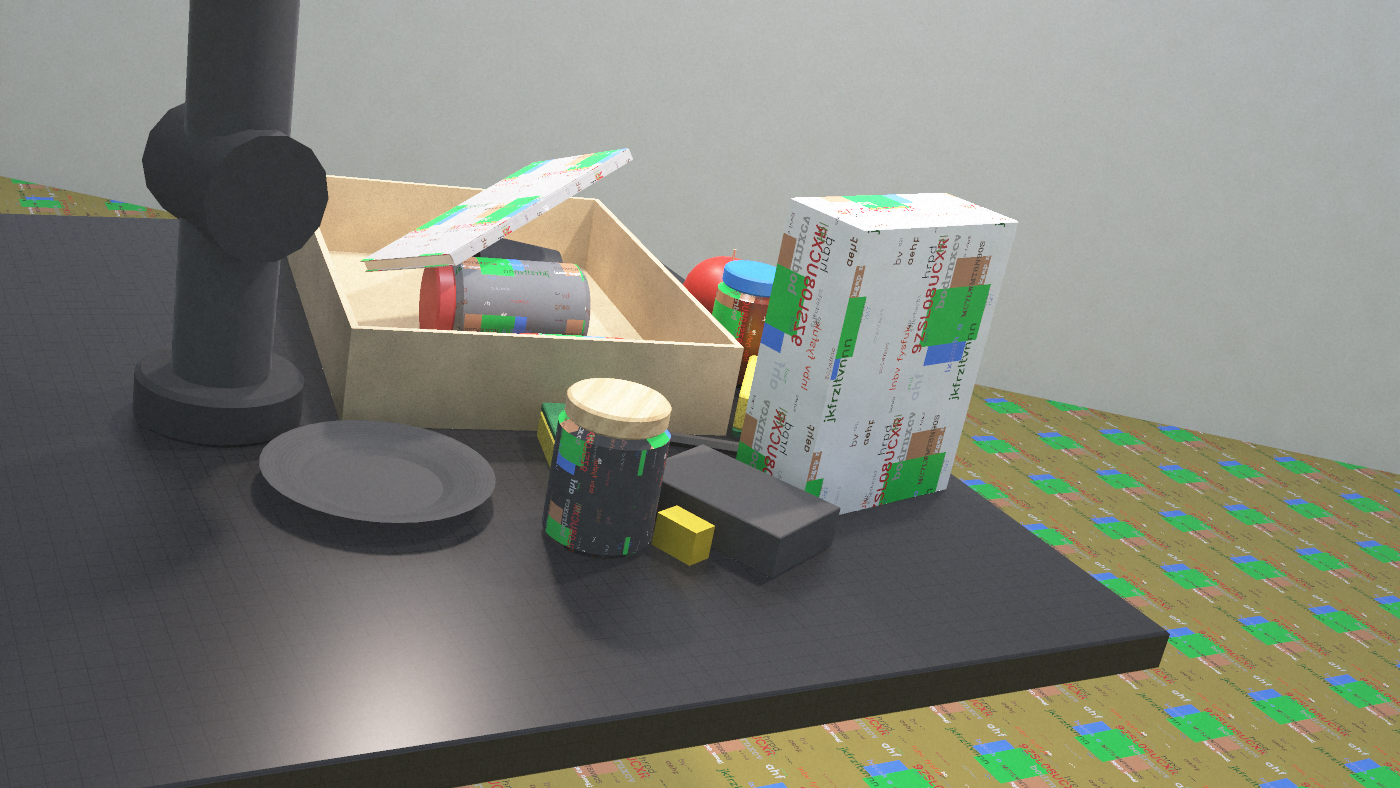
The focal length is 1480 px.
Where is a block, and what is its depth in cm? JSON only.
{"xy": [683, 535], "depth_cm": 95.9}
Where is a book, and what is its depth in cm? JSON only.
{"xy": [495, 212], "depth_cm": 121.9}
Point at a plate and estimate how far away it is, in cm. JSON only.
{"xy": [377, 471], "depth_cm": 99.4}
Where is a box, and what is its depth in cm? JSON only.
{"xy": [748, 510], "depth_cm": 98.2}
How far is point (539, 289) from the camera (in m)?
1.203
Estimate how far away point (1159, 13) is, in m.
3.302
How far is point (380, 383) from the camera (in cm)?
105.7
